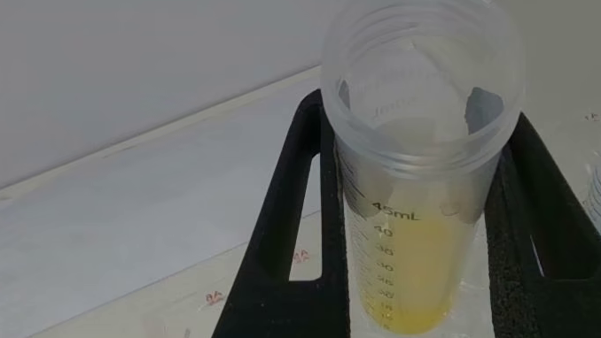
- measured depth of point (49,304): 12.7 inches
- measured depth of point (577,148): 13.1 inches
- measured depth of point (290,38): 15.4 inches
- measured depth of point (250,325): 3.0 inches
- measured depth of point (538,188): 3.7 inches
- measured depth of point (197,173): 14.3 inches
